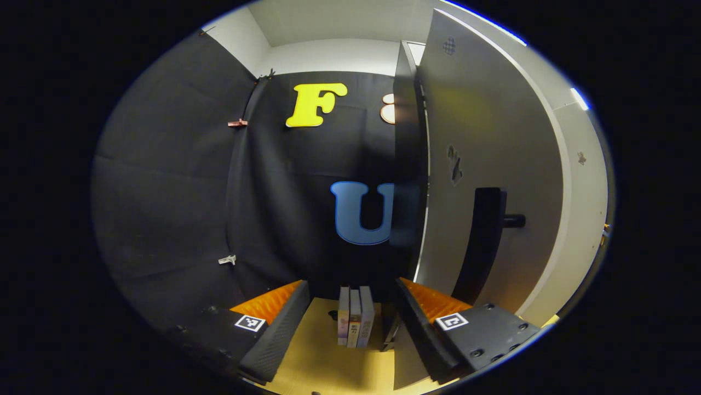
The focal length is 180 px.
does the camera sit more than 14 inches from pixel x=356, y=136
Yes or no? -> yes
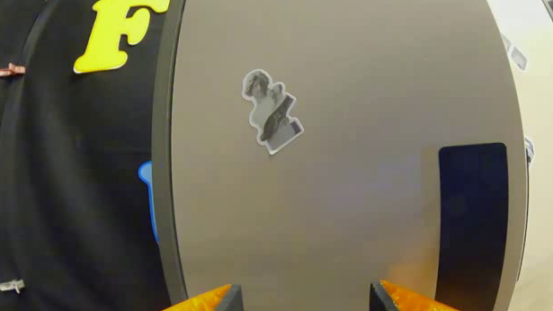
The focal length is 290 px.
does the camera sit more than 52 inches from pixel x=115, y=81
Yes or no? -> no
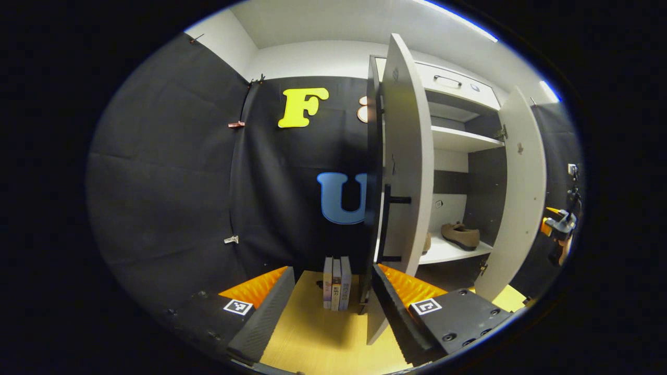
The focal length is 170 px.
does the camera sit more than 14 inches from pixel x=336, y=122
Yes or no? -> yes
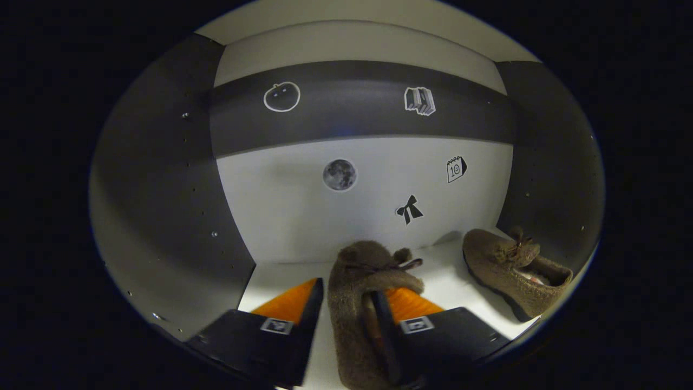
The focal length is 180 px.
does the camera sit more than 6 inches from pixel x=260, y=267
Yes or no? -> yes
